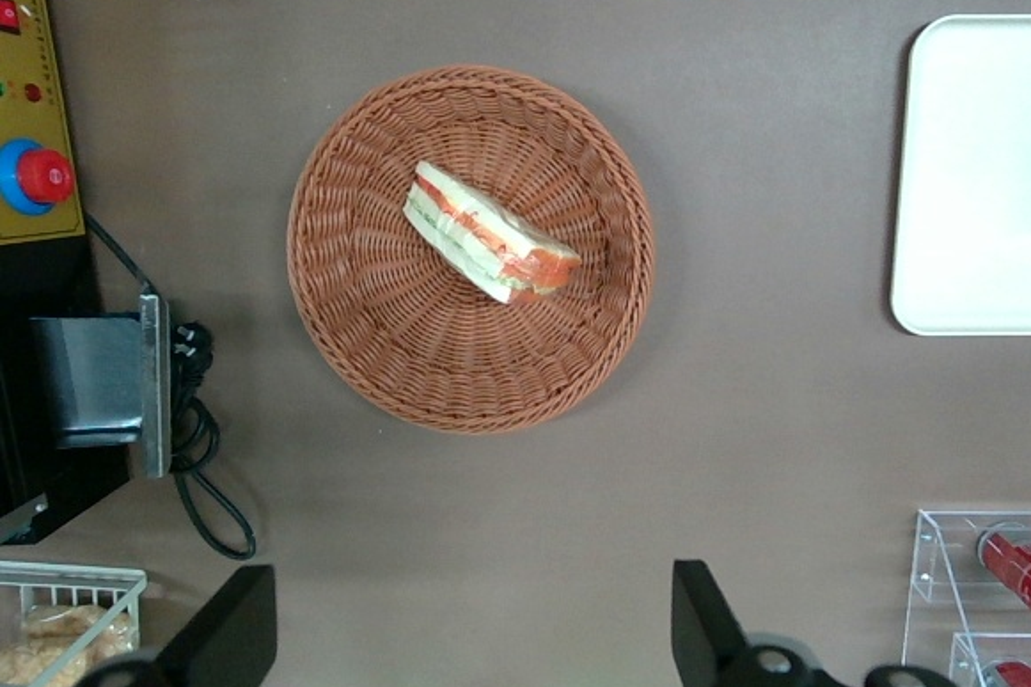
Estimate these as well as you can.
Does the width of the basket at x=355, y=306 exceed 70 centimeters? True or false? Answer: False
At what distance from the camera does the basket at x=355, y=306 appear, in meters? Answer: 0.582 meters
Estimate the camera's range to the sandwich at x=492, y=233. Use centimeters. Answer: 48.6 centimeters
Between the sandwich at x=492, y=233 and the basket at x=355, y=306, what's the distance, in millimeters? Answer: 168 millimeters
